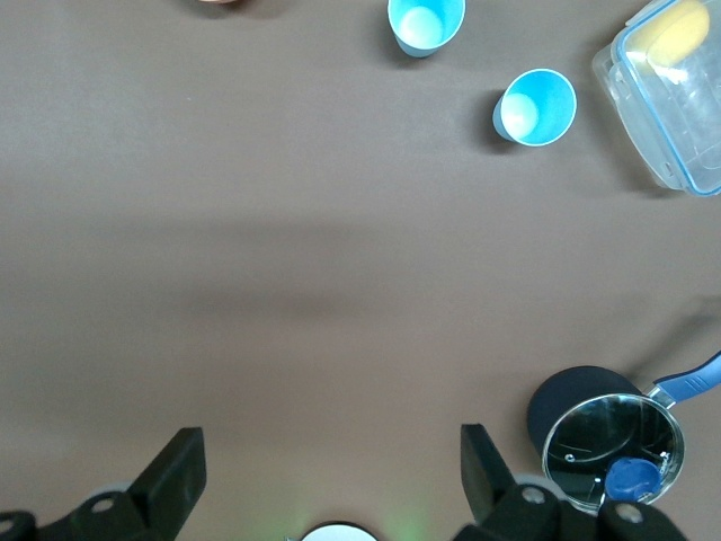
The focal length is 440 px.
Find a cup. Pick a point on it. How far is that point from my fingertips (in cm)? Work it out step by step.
Where the fingertips would meet: at (334, 431), depth ≈ 16.4 cm
Cup: at (534, 113), depth ≈ 52.4 cm
Forward = object depth − fingertip depth = 52.4 − 16.4 = 36.0 cm
Right of the fingertips ≈ 21.8 cm
Down from the fingertips ≈ -25.2 cm
Straight-line distance = √(forward² + right² + down²) = √(36.0² + 21.8² + (-25.2)²) = 49.1 cm
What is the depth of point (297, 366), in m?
0.628
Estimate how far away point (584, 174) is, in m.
0.544
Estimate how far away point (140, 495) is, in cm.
11.3
